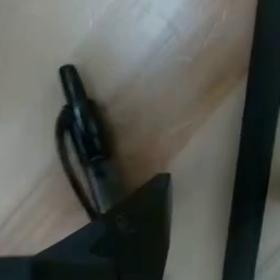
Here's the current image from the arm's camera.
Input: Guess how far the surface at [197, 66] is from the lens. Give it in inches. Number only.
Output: 3.9
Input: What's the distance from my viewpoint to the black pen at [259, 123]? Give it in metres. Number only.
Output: 0.094
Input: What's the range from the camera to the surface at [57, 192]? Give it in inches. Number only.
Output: 4.6
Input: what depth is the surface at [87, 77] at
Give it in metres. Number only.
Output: 0.107
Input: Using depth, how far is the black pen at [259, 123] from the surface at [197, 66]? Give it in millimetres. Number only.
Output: 24
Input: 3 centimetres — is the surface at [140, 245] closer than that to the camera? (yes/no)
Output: No
